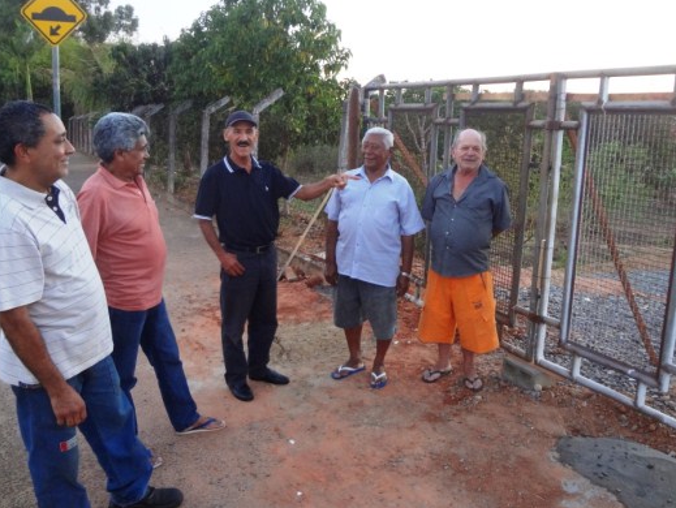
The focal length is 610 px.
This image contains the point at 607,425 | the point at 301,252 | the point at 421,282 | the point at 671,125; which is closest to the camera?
the point at 671,125

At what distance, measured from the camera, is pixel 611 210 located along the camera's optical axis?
11.6 ft

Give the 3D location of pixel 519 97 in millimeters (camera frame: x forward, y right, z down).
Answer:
(4110, 1242, -1077)

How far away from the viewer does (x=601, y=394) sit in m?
3.90

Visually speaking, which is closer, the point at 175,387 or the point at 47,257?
the point at 47,257

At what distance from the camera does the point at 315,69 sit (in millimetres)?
9846

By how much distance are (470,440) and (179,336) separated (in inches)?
112

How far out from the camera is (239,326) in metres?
4.04

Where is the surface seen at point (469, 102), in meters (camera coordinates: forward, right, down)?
(4.61, 1.01, -1.16)

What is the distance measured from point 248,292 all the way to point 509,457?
6.19 feet

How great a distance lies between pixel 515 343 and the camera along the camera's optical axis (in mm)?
4920

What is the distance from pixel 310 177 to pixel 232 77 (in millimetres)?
7681

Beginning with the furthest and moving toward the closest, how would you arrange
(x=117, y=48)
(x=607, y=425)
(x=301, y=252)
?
(x=117, y=48)
(x=301, y=252)
(x=607, y=425)

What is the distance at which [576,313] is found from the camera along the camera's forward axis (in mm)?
4121

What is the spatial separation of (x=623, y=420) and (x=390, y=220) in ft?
6.36

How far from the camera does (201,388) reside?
434 cm

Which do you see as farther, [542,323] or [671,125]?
[542,323]

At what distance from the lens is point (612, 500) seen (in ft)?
9.88

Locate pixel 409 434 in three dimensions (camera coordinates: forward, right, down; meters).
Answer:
(3.69, 0.43, 1.09)

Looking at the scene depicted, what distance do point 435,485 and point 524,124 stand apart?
2418 millimetres

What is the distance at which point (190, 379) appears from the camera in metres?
4.50

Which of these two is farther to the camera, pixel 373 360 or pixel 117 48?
pixel 117 48

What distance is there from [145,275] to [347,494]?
4.94ft
